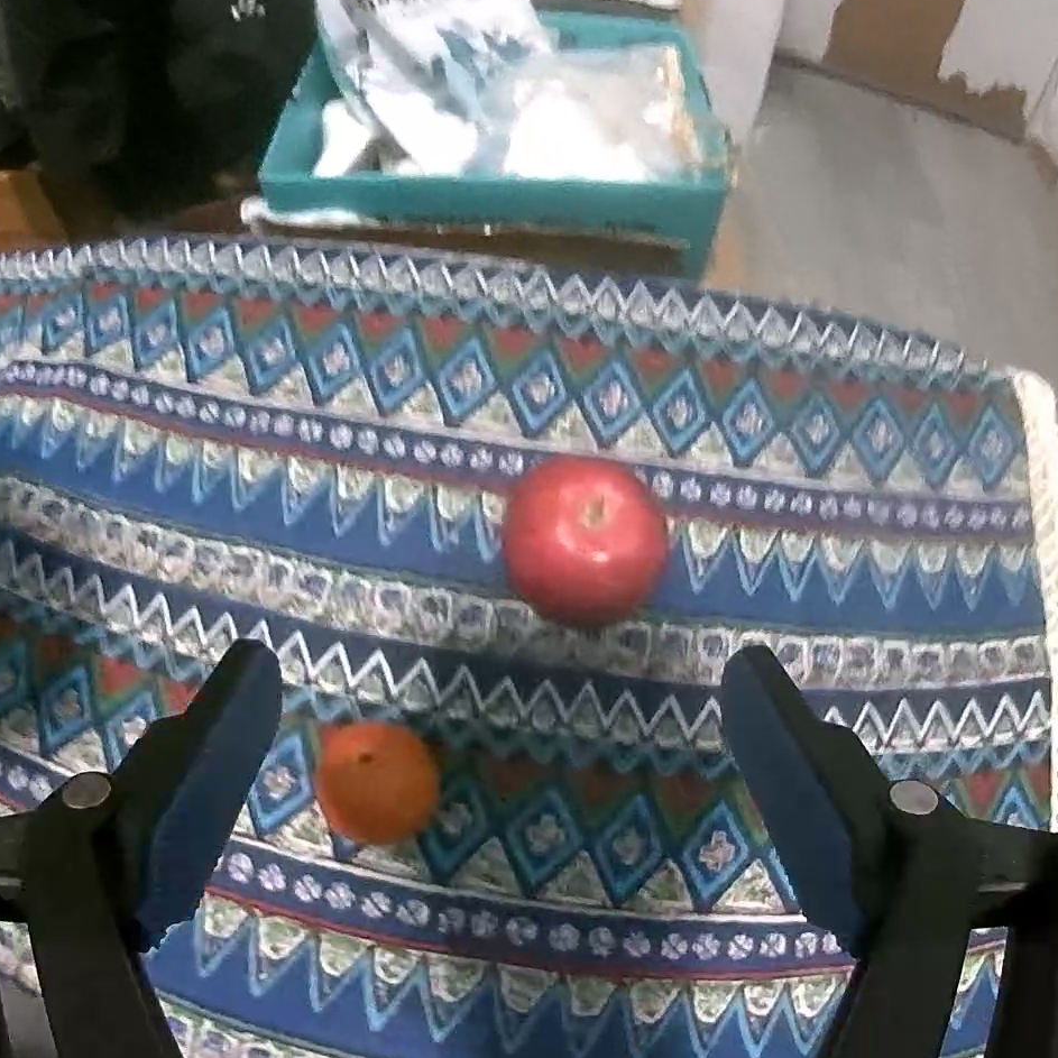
Operator: For a viewer looking at a mirror reflection of this photo, which item sits on the right-hand side, the orange at <375, 770> or the red apple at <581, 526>?
Robot: The orange.
Operator: If this photo were flipped horizontally, left to right, would the orange at <375, 770> be on the left or right side of the red apple?
Robot: Right.
